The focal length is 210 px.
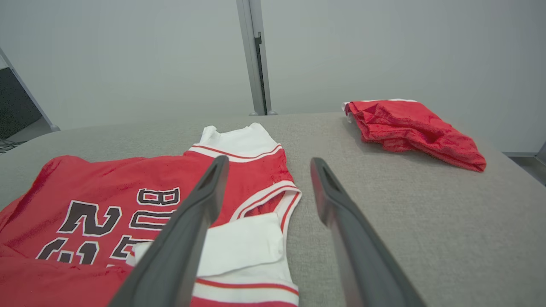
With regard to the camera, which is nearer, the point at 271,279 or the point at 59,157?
the point at 271,279

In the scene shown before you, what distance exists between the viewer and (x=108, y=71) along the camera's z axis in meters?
0.768

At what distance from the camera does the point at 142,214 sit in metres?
0.245

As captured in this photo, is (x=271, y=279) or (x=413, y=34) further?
(x=413, y=34)

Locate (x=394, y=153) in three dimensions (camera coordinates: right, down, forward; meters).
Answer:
(0.181, 0.003, 0.304)

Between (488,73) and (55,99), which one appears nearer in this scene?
(488,73)

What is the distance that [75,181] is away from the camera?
0.988 ft

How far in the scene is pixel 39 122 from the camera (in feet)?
5.708

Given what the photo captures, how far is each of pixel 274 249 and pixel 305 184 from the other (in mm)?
99

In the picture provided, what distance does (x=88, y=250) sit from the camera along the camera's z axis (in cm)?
21.7

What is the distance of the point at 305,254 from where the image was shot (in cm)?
19.6

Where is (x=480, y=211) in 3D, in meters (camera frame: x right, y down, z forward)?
(0.224, 0.064, 0.215)

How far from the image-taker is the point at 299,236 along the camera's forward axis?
0.691 feet

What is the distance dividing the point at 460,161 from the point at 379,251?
0.983 ft

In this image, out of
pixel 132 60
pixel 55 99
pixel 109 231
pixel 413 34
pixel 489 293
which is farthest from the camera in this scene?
pixel 55 99

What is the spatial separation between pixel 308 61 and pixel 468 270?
0.633m

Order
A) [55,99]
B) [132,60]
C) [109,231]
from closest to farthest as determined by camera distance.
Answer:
1. [109,231]
2. [132,60]
3. [55,99]

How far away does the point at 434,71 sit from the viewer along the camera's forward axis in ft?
2.075

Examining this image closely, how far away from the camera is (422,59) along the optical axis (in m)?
0.618

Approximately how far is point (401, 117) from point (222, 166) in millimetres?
272

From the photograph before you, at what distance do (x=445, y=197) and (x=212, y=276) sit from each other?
0.861 ft

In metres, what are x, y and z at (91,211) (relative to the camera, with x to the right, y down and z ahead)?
(-0.229, 0.076, 0.258)

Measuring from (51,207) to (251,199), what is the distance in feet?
0.895
